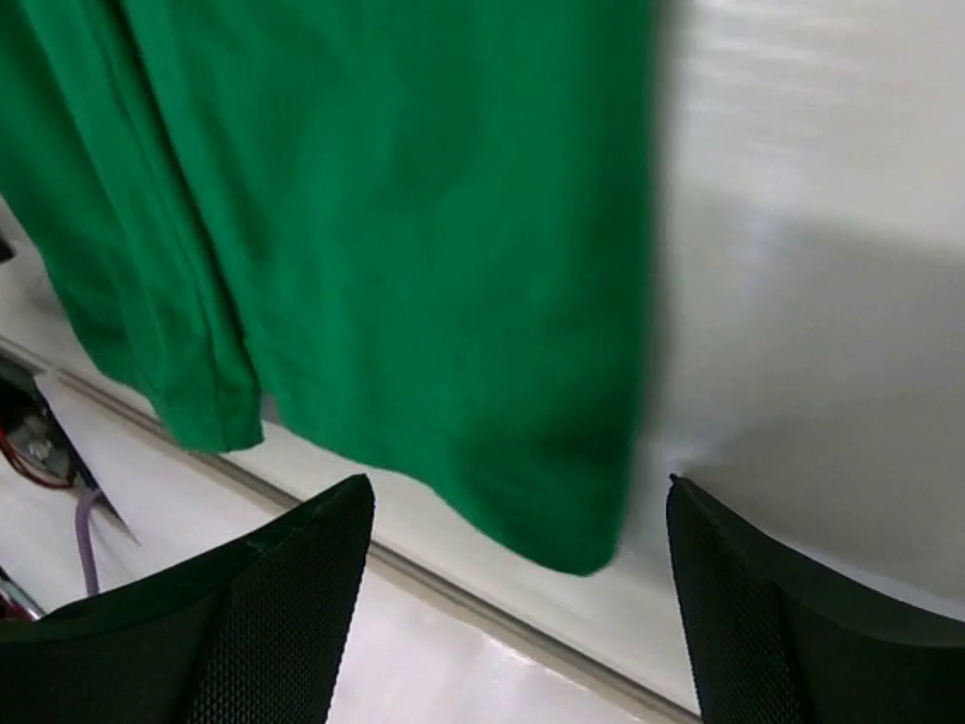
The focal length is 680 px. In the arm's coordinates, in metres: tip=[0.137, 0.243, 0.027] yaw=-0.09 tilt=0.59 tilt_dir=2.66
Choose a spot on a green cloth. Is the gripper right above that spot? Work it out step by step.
Green cloth: pixel (368, 212)
Where the gripper would land: (545, 447)
Offset right in the image ≈ -0.044 m
Offset up in the image ≈ 0.047 m
Image right, in the arm's axes = (cos(yaw), sin(yaw)) = (cos(-0.09), sin(-0.09)) = (0.996, -0.090)
Image up, in the arm's axes = (-sin(yaw), cos(yaw)) = (0.090, 0.996)
Move = offset right · image right + offset up · image up = -0.044 · (0.996, -0.090) + 0.047 · (0.090, 0.996) = (-0.040, 0.051) m
New position = tip + move = (0.137, 0.243) + (-0.040, 0.051) = (0.097, 0.294) m
Length of the move = √((-0.040)² + 0.051²) = 0.065 m
Lined up (within 0.02 m)? 0.065 ≥ 0.02, so no
